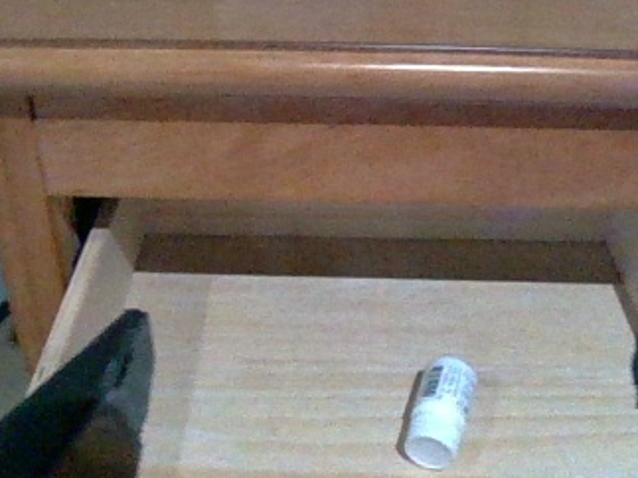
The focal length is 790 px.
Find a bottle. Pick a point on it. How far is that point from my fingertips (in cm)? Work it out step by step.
Where the fingertips would meet: at (390, 345), depth ≈ 10.2 cm
Bottle: at (439, 409), depth ≈ 41.8 cm
Forward = object depth − fingertip depth = 41.8 − 10.2 = 31.6 cm
Right of the fingertips ≈ 5.4 cm
Down from the fingertips ≈ 10.1 cm
Straight-line distance = √(forward² + right² + down²) = √(31.6² + 5.4² + 10.1²) = 33.6 cm
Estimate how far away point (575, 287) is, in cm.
54.1
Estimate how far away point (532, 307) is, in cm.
52.4
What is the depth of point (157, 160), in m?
0.414
